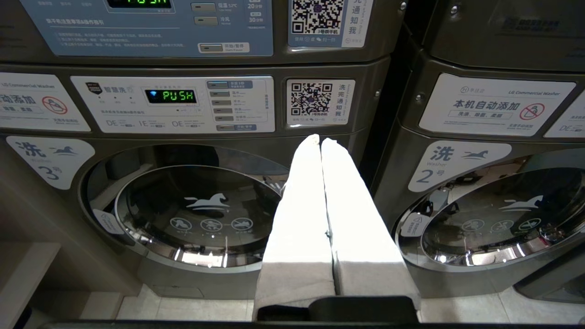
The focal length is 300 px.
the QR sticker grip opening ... 10.2 cm
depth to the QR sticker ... 46.6 cm
